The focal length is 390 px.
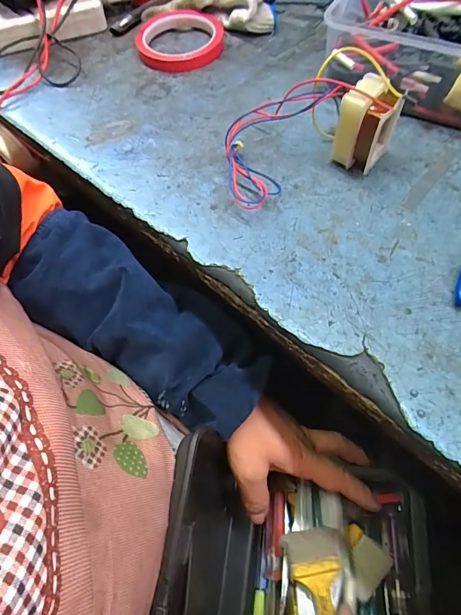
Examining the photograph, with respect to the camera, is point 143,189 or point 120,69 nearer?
point 143,189

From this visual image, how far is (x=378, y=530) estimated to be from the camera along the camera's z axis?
0.376 m

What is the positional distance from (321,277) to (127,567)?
216 millimetres

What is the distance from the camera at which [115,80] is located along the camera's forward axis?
43.3cm

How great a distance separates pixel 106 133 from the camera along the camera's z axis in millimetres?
384

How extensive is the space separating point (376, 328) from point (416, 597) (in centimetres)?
26.0

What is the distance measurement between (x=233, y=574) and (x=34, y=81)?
55.1 cm

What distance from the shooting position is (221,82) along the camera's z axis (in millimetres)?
415

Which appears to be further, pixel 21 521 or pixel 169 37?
pixel 169 37

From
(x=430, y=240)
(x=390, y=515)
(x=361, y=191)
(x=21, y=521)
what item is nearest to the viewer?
(x=21, y=521)

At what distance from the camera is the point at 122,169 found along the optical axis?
358 mm

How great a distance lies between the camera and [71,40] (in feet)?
1.580

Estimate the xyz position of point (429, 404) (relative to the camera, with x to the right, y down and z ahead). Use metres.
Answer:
(0.118, 0.058, 0.234)

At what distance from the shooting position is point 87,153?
1.231ft

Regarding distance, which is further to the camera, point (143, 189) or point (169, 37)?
point (169, 37)

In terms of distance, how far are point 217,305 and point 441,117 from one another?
259 millimetres

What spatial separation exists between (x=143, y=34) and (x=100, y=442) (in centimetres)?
44.1

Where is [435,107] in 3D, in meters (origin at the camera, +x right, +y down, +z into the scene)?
(0.179, -0.175, 0.343)

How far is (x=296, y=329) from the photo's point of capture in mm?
262

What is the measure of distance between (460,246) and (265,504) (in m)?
0.262

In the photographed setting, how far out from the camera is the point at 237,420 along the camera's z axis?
31.5cm

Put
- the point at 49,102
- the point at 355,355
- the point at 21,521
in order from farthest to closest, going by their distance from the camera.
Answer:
the point at 49,102 → the point at 355,355 → the point at 21,521

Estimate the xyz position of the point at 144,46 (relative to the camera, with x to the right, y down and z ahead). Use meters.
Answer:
(-0.097, -0.293, 0.441)
